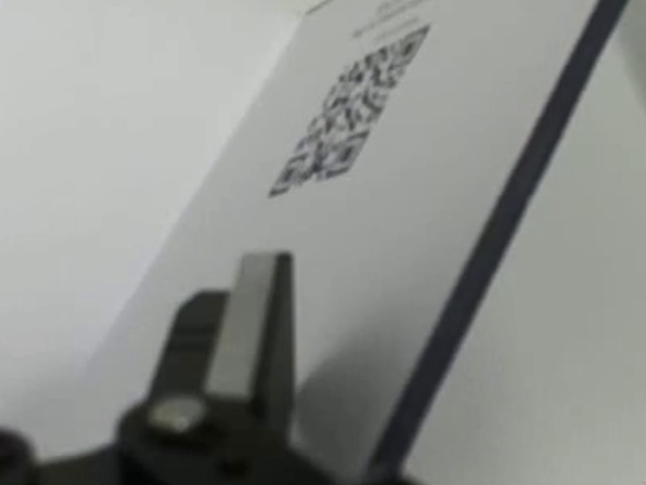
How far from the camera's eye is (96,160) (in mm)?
269

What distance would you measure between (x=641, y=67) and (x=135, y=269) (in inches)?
7.12

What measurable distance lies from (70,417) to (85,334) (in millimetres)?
19

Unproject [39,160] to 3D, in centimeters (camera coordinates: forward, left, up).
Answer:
(26.2, 6.1, 1.8)

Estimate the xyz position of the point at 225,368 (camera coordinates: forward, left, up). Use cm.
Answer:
(13.0, 1.0, -1.3)

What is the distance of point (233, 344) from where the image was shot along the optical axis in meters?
0.133

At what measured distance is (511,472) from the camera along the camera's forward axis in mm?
336

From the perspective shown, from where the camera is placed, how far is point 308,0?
31.7 centimetres

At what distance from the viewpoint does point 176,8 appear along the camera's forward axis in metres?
0.281

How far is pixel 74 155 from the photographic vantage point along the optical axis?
267 millimetres

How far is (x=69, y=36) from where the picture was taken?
26.8cm

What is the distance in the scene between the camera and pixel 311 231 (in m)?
0.205

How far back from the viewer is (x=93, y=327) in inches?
10.53

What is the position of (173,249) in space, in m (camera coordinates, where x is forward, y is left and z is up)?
(0.266, 0.033, -0.001)

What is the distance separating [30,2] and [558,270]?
170 mm
